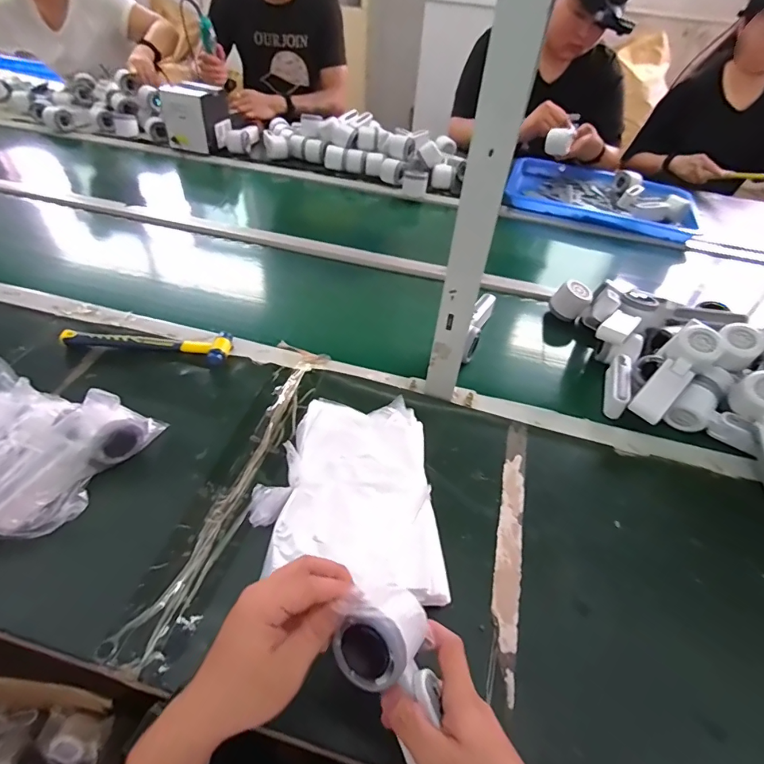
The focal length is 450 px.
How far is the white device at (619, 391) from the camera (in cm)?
67.0
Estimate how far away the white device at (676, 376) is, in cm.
62.5
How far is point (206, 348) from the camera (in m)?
0.672
